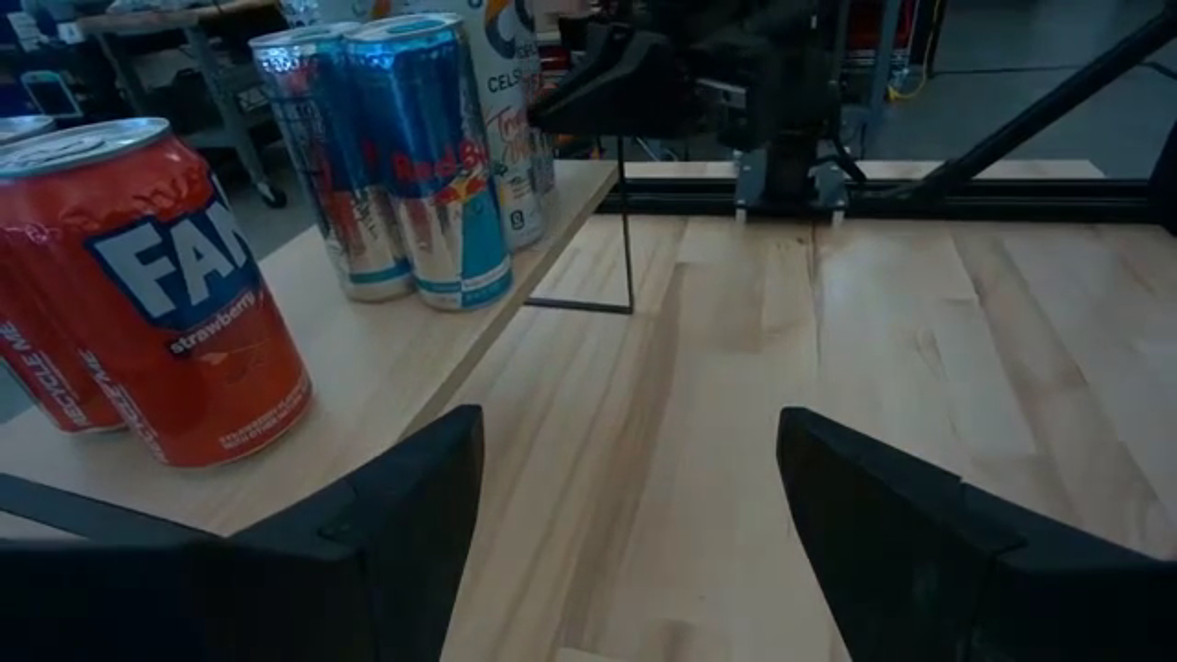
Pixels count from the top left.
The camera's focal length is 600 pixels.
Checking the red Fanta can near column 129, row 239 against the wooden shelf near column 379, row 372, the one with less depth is the red Fanta can.
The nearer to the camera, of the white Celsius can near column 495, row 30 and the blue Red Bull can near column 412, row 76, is the blue Red Bull can.
